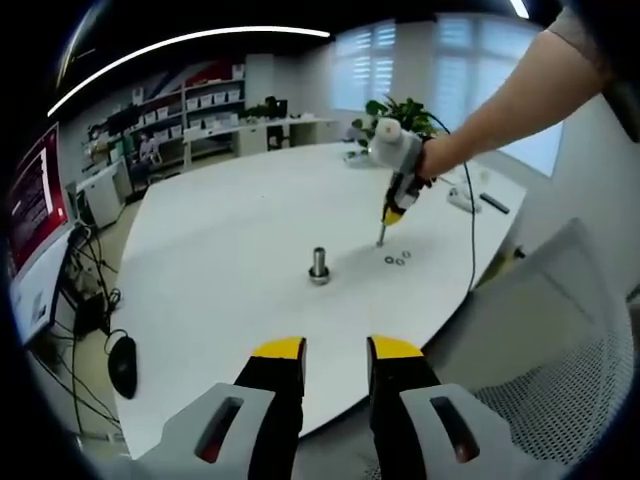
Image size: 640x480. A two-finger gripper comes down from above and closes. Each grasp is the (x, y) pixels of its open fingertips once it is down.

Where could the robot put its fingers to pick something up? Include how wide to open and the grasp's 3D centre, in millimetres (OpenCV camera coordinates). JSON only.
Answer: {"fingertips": [[303, 265], [335, 264]], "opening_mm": 55, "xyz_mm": [-25, 35, 357]}

